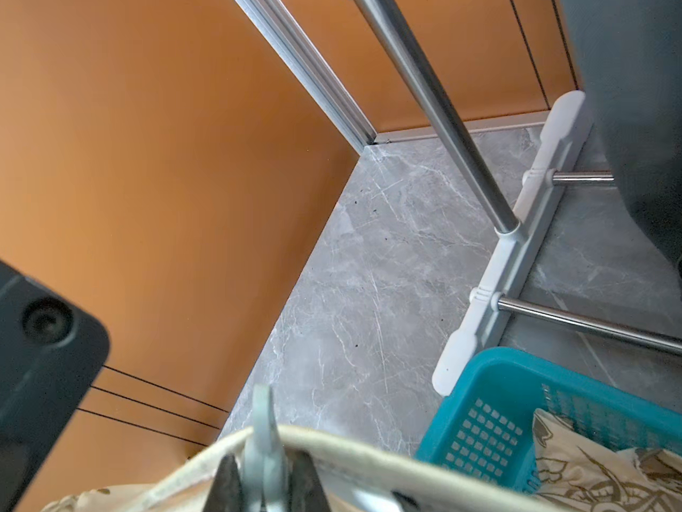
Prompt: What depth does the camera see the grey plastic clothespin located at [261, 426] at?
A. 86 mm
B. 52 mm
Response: A.

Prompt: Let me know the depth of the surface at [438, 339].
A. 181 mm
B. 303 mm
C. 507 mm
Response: C.

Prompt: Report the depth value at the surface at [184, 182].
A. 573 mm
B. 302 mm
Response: A.

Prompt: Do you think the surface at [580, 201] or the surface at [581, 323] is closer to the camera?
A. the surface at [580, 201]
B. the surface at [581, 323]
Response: B.

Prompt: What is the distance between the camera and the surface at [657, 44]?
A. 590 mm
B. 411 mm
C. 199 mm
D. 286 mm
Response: D.

